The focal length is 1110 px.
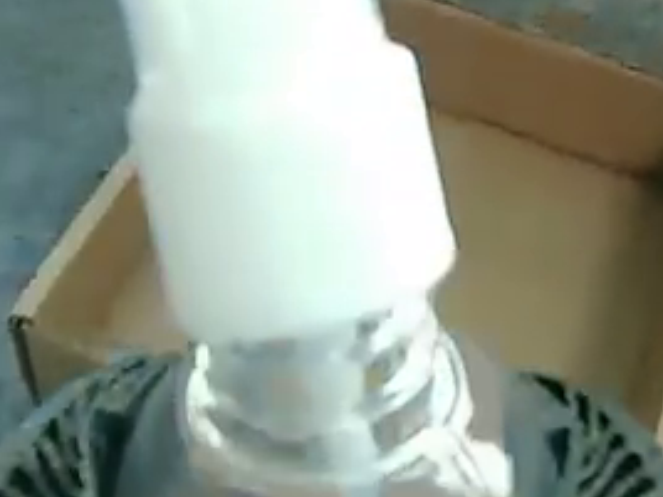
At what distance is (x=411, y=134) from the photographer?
3.54 inches

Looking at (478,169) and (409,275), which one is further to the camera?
(478,169)

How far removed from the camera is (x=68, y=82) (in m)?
0.368

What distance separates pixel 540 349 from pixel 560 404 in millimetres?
211

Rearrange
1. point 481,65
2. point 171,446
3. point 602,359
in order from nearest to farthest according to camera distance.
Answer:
point 171,446 → point 602,359 → point 481,65

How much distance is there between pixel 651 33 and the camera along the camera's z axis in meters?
0.411

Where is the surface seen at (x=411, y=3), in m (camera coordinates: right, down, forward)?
(0.025, -0.078, 0.348)

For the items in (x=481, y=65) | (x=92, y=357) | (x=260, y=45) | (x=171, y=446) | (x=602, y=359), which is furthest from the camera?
(x=481, y=65)

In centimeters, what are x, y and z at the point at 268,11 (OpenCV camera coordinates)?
(-0.5, -1.7, 8.1)

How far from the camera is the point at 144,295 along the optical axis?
317 mm

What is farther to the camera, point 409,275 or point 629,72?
point 629,72

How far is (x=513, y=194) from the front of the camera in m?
0.351

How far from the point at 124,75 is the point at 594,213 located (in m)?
0.161

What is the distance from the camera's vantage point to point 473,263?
0.334 meters

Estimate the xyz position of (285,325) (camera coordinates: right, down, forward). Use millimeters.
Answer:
(-3, 6, 85)

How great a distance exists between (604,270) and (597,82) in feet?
0.193

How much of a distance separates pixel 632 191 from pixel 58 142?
18.3 cm

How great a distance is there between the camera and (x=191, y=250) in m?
0.087

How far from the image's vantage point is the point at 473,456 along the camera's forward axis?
0.097 metres

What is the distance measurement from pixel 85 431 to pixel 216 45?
0.043m

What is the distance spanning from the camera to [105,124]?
0.359m

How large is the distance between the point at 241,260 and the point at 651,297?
26.6cm

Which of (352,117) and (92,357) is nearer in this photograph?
(352,117)
